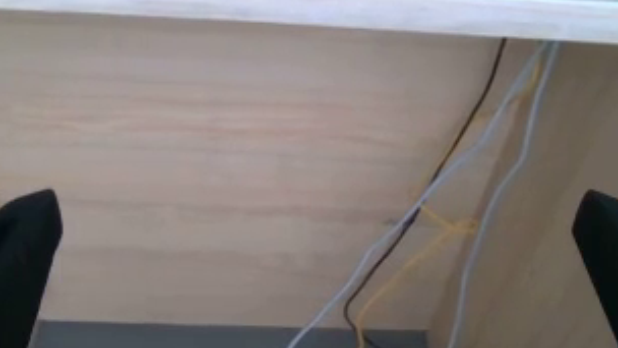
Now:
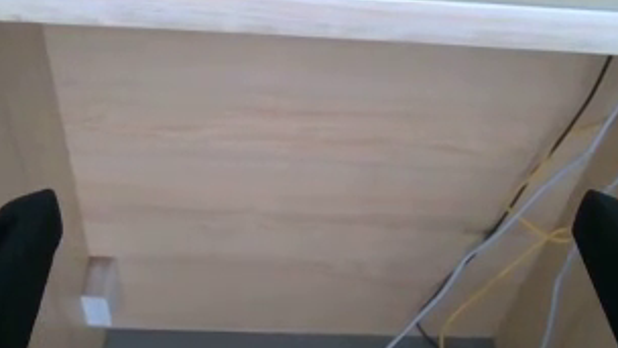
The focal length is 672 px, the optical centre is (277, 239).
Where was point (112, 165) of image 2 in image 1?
[22, 155]
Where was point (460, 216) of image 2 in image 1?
[375, 207]
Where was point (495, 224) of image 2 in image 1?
[408, 215]
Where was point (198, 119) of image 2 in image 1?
[100, 108]
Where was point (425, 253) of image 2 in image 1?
[345, 244]
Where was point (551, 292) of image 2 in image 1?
[468, 283]
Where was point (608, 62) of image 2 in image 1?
[502, 47]
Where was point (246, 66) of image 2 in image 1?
[142, 55]
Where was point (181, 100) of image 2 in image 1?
[82, 89]
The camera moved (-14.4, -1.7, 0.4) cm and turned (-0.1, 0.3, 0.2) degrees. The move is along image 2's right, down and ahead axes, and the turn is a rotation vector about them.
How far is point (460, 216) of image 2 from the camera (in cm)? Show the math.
Match in image 1: (375, 207)
Lens distortion: small
Without the rotation = (375, 207) rotated by (0.1, -0.3, -0.2) degrees = (371, 206)
Shift in x = 371 - 460 = -89 px
Pixels from centre = 371 - 277 = 94 px
Depth = (focal length · move right - pixels from centre · move ahead) / shift = (672 · (-14.4) - 94 · 0.4) / (-89) = (-9676.8 - 37.6) / (-89) = -9714.4 / (-89) = 109.2 cm
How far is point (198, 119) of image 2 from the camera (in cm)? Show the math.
Match in image 1: (100, 108)
Lens distortion: small
Without the rotation = (100, 108) rotated by (0.1, -0.3, -0.2) degrees = (96, 107)
Shift in x = 96 - 198 = -102 px
Pixels from centre = 96 - 277 = -181 px
Depth = (focal length · move right - pixels from centre · move ahead) / shift = (672 · (-14.4) - (-181) · 0.4) / (-102) = (-9676.8 - (-72.4)) / (-102) = -9604.4 / (-102) = 94.2 cm
